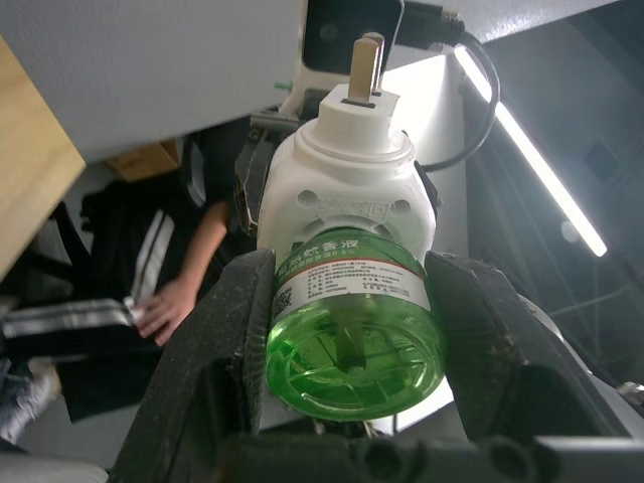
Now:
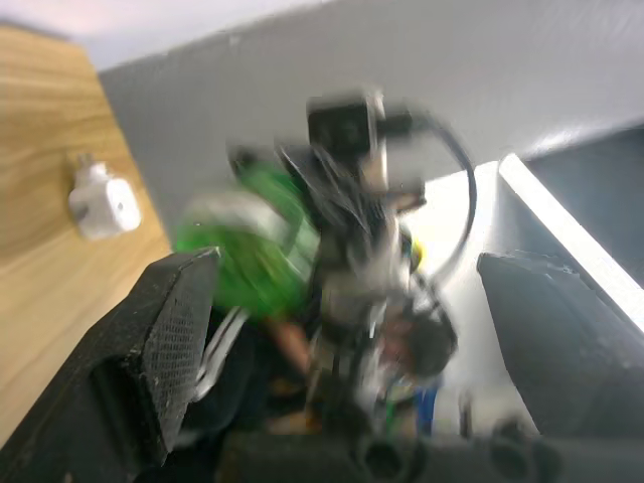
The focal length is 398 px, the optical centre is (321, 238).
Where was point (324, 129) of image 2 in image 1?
moved
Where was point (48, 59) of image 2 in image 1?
out of view
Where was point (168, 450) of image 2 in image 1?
on the gripper
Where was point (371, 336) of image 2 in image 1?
hidden
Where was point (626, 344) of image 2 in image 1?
on the gripper
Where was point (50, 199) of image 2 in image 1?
out of view
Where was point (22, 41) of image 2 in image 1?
out of view
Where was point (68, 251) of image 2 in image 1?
out of view
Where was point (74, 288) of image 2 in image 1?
out of view
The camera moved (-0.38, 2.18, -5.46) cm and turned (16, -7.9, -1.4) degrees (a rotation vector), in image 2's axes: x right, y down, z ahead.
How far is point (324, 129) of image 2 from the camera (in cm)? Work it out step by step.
Match in image 1: it moved, so can't triangulate
Depth by eye ≈ 24.9 cm
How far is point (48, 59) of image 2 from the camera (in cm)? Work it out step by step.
Match in image 1: out of view, so can't triangulate
Depth by eye ≈ 41.1 cm
